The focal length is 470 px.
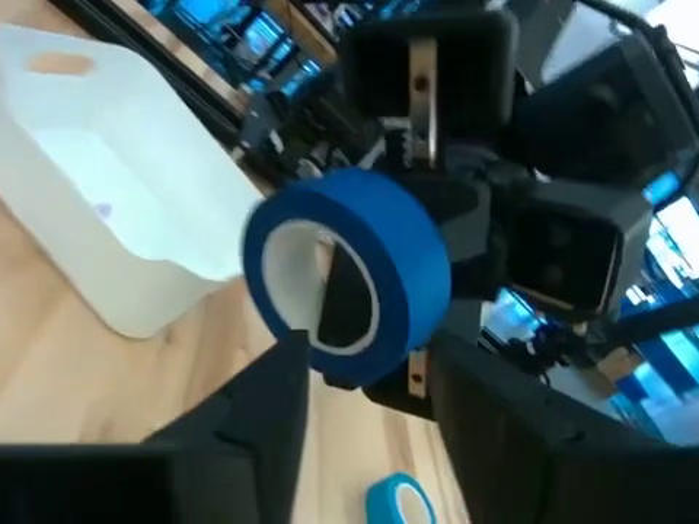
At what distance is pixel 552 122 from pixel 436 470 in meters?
0.38

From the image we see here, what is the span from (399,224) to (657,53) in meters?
0.17

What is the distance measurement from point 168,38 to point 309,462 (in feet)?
1.94

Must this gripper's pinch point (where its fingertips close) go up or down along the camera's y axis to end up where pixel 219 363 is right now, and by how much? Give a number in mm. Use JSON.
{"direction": "down", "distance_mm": 55}

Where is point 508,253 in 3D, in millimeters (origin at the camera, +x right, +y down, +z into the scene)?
(71, -4, 214)

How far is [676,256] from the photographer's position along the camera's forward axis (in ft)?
14.03

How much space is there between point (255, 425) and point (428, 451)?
486mm

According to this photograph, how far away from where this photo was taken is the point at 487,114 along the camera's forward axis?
0.17 metres

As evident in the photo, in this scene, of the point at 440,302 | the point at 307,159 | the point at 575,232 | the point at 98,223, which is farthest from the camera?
the point at 307,159

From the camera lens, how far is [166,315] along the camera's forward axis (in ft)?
0.96

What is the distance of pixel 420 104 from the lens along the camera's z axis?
17.7cm

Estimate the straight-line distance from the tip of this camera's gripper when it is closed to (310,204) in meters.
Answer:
0.05

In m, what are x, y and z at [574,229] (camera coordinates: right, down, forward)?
(0.090, -0.013, 0.193)

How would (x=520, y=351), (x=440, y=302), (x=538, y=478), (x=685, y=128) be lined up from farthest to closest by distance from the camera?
(x=520, y=351) > (x=685, y=128) > (x=440, y=302) > (x=538, y=478)

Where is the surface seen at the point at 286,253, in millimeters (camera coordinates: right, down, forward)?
(-21, -3, 154)

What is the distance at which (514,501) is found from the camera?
69mm

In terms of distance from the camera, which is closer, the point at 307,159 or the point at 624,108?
the point at 624,108

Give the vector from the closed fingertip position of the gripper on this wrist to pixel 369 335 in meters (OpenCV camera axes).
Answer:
(0.000, 0.002, 0.030)

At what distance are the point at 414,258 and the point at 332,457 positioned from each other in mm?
298

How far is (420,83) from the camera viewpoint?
0.578 feet

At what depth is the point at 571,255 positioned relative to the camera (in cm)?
19.7

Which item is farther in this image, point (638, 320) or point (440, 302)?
point (638, 320)

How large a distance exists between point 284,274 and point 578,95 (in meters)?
0.17

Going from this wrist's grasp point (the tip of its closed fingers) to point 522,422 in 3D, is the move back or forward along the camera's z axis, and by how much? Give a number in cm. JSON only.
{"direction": "back", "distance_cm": 4.3}

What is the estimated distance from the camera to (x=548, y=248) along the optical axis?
0.20 m

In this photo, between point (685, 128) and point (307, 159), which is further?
point (307, 159)

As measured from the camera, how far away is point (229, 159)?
14.87 inches
